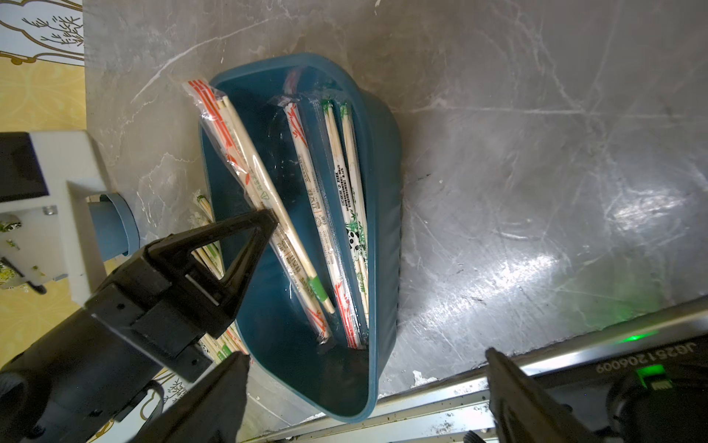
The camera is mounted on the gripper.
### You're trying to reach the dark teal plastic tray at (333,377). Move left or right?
left

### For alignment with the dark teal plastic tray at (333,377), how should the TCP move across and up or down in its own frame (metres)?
left: 0.024 m, then down: 0.136 m

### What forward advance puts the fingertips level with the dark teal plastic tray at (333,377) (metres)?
0.084 m

